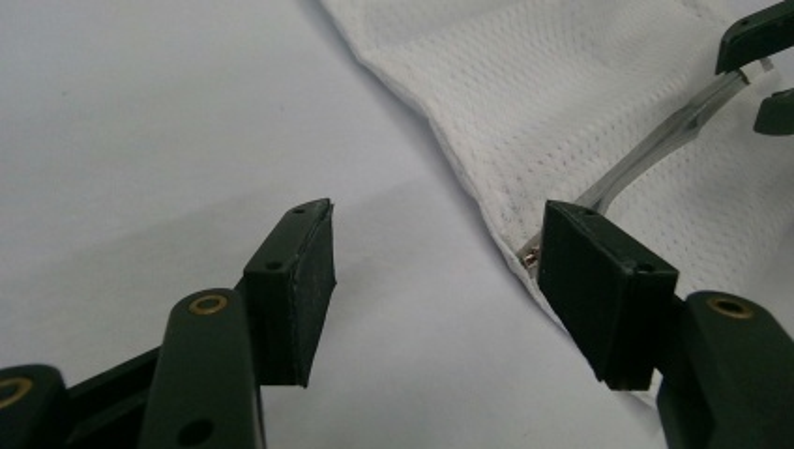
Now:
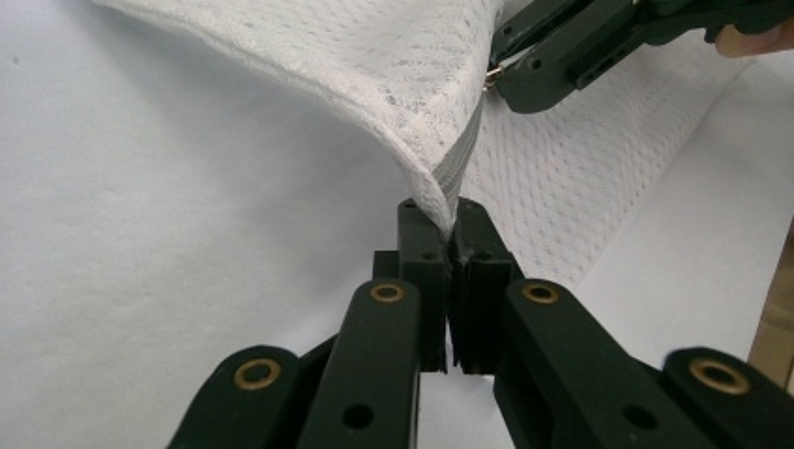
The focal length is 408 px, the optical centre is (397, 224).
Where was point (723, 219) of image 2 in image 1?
out of view
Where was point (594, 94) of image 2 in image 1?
[690, 195]
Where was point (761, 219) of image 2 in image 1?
out of view
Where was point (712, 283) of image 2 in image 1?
out of view
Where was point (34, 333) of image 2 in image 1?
hidden
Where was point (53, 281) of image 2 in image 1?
hidden
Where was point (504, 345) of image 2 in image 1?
on the gripper
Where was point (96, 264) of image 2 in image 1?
hidden
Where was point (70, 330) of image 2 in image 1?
hidden
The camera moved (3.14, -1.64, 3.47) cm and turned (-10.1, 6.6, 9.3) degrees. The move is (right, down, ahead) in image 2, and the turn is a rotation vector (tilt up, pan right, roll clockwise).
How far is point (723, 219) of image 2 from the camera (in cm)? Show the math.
In image 1: out of view, so can't triangulate
Depth: about 19.9 cm
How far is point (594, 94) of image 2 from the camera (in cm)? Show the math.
In image 1: (690, 195)
Lens distortion: small
Without the rotation = (690, 195) rotated by (10.1, -6.6, -9.3) degrees = (620, 84)
Parallax in x = 620 - 594 = 26 px
Pixels from centre = 620 - 397 = 223 px
Depth = (focal length * move right - pixels from centre * move ahead) / parallax = (408 * 3.14 - 223 * 3.47) / 26 = (1281.12 - 773.81) / 26 = 507.31 / 26 = 19.5 cm
